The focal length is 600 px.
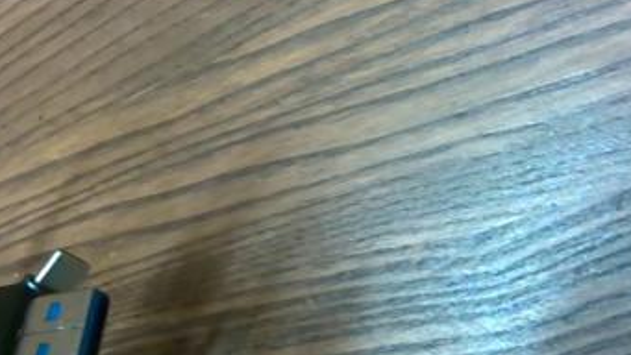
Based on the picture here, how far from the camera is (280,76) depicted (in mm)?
173

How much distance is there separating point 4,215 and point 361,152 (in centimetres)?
13.0

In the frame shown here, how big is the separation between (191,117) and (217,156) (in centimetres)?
1.6

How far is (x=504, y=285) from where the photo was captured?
0.14m

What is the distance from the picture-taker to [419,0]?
16.2 cm

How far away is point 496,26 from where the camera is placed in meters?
0.15

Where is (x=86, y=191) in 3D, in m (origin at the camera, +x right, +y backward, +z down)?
(-0.074, -0.191, 0.005)

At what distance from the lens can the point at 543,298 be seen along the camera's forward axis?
13.4 centimetres

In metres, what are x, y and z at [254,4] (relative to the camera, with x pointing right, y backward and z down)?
(-0.018, -0.182, -0.051)

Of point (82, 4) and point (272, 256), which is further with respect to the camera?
point (82, 4)

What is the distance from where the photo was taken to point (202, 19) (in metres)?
0.19

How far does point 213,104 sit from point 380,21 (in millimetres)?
54

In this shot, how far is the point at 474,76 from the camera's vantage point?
152 mm

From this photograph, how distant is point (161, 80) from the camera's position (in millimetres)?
189

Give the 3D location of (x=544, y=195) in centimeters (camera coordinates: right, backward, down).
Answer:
(5.2, -13.9, 0.4)

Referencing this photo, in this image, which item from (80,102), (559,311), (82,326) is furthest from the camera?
(80,102)

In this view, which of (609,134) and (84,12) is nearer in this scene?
(609,134)

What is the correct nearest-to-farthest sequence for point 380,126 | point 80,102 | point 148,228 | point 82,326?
point 82,326 < point 380,126 < point 148,228 < point 80,102

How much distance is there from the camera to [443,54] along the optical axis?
0.512 ft

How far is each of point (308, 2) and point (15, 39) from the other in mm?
119

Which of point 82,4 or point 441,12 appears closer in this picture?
point 441,12

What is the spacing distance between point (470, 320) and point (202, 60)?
0.357 ft
